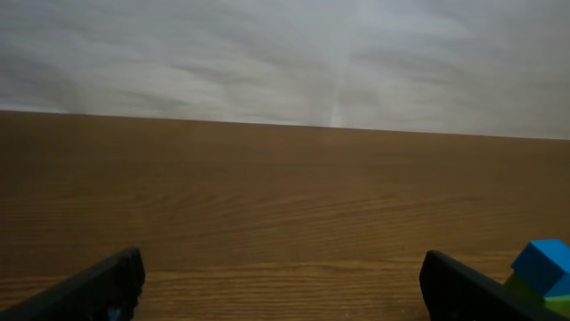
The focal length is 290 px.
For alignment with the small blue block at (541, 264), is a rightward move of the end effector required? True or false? true
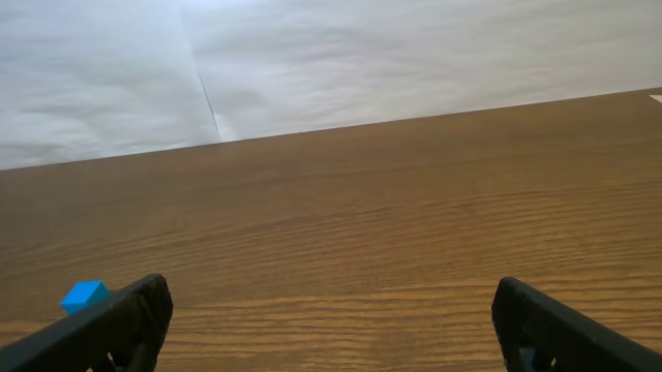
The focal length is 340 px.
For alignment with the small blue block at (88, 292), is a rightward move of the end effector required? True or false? false
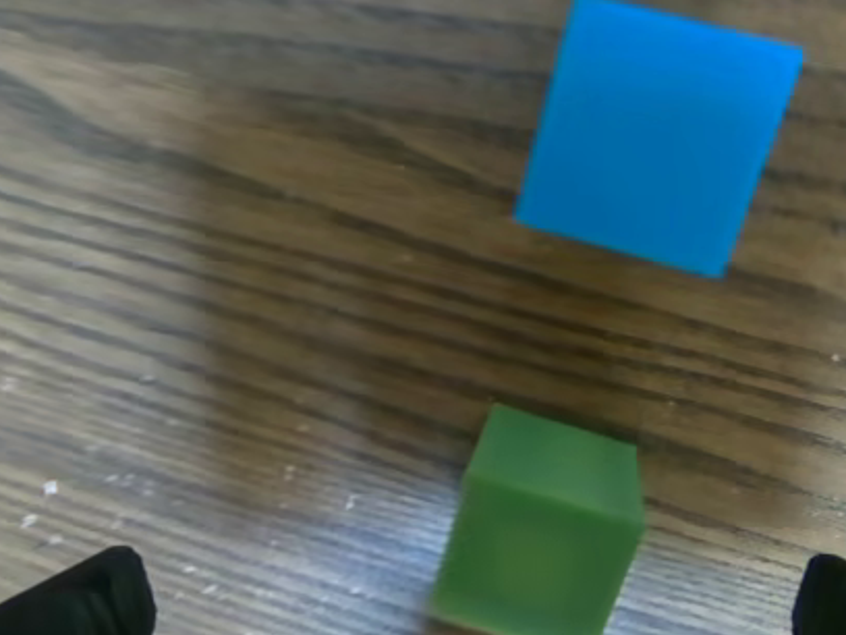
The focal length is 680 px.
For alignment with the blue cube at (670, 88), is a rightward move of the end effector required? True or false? true
